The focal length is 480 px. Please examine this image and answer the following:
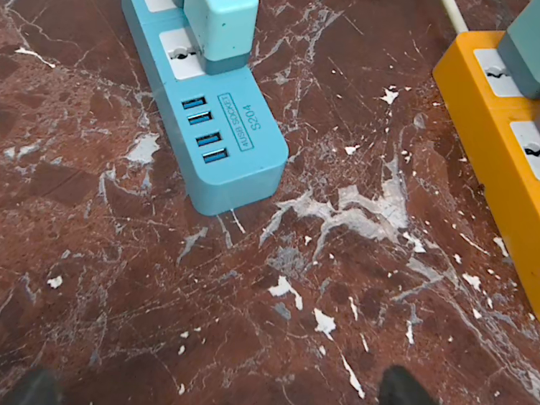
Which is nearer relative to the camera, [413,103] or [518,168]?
[518,168]

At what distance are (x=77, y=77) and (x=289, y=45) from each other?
0.14 m

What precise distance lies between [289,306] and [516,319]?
0.373 ft

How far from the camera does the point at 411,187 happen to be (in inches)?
11.27

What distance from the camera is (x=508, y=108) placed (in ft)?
0.92

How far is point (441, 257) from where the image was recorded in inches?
10.68

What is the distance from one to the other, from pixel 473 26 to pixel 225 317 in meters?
0.27

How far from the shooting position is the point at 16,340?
21.3cm

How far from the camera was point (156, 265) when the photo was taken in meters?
0.24

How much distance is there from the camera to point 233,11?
217mm

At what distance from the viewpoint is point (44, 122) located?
25.7 cm

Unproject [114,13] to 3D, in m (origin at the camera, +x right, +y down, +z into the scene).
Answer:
(-0.104, -0.118, 0.298)

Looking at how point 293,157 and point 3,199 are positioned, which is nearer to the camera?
point 3,199

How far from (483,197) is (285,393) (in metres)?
0.15

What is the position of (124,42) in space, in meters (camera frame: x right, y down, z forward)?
(-0.093, -0.096, 0.290)

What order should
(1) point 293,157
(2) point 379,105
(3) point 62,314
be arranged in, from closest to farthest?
1. (3) point 62,314
2. (1) point 293,157
3. (2) point 379,105

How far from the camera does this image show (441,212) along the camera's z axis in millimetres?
283

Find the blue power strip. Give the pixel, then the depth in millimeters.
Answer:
(223, 145), 238 millimeters
